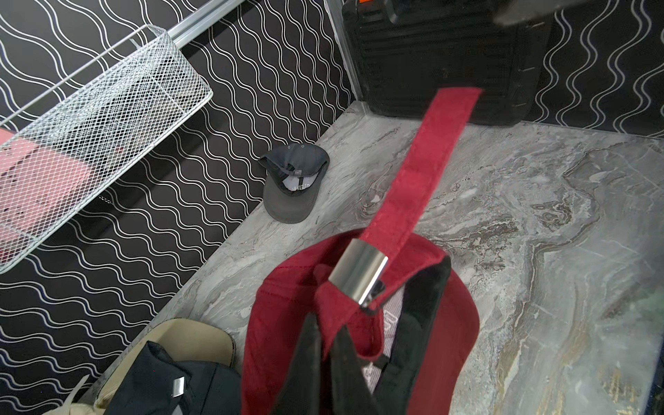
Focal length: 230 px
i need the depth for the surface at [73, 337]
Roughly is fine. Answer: 513 millimeters.
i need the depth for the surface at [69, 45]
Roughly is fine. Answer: 383 millimeters.
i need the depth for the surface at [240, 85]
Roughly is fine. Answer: 570 millimeters.
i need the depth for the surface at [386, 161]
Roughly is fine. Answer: 575 millimeters.
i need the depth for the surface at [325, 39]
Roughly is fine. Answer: 685 millimeters.
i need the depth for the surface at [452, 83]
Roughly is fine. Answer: 481 millimeters.
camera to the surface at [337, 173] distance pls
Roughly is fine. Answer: 625 millimeters.
